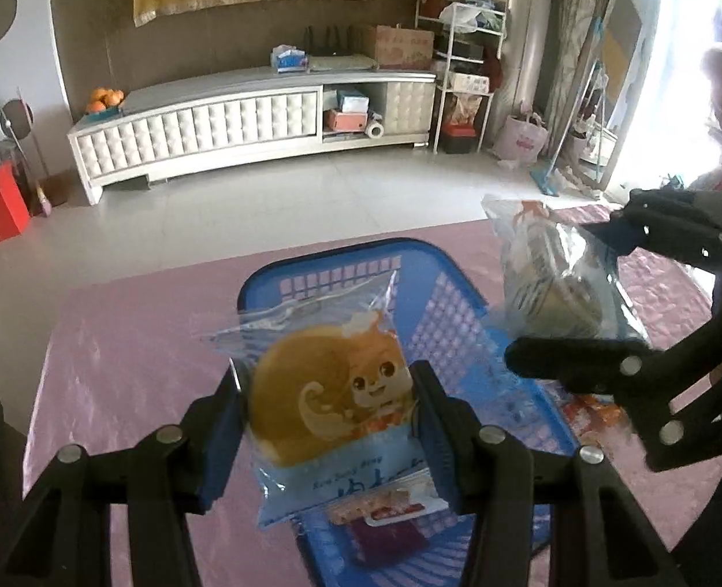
(1) How far is the pink table at x=120, y=348 from where the picture was taken?
A. 32.9 cm
B. 70.5 cm
Solution: A
(2) Would the blue lattice basket at x=324, y=256 be more than 60 cm from the camera in this shot?
A. Yes
B. No
Solution: B
(3) From where this photo was taken, how far away is the point at x=376, y=294?
A. 20.4 cm
B. 12.0 cm
Solution: B
(4) I need to know: is the point at x=48, y=237 over 200 cm from the camera?
A. Yes
B. No
Solution: B
(5) Depth estimate for the white cabinet at x=235, y=116, please.
A. 128.2 cm
B. 264.2 cm
Solution: A
